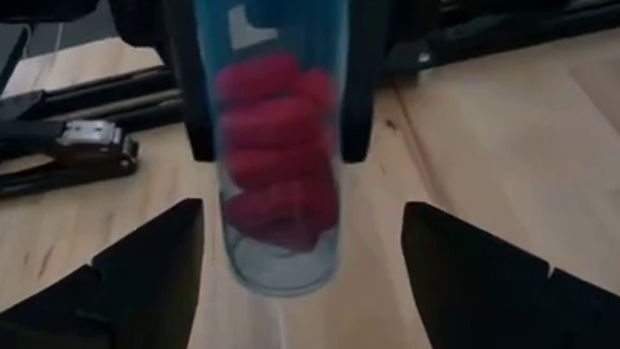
Question: Please verify whether the lens is less than 58mm from the bottle at (271, 105).
A. Yes B. No
Answer: B

Question: Kindly provide the distance between the bottle at (271, 105) and the point at (447, 146).
A. 561mm B. 908mm C. 346mm
Answer: C

Question: Estimate how far from the lens the point at (219, 297) is.
A. 351mm B. 188mm C. 656mm
Answer: A

Question: What is the direct line distance between the point at (219, 297) and the point at (368, 76)?
A. 602mm B. 281mm
Answer: B

Question: Tell me how far into the scene the point at (368, 76) sits, measured from the camera.
A. 21mm B. 100mm C. 216mm D. 46mm
Answer: B

Question: Camera-to-point at (447, 146) range?
A. 406mm B. 615mm C. 177mm D. 268mm
Answer: A

Question: How far does the point at (279, 42) sit from the point at (229, 135)?
Answer: 18mm

Question: Camera distance of the point at (229, 135)?
A. 83mm B. 41mm
Answer: A

